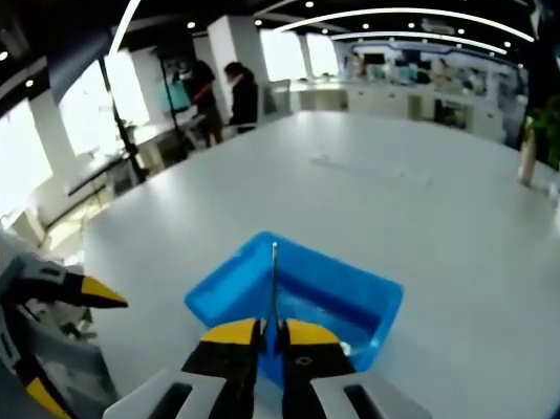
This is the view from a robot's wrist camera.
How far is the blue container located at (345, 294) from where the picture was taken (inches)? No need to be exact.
8 in
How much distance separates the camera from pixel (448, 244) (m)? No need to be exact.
0.25 m
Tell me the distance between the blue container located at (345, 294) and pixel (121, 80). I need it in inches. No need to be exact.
171 in
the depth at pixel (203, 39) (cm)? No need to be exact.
322 cm
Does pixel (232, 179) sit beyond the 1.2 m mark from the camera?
no
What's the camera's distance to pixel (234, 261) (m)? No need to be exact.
0.23 m
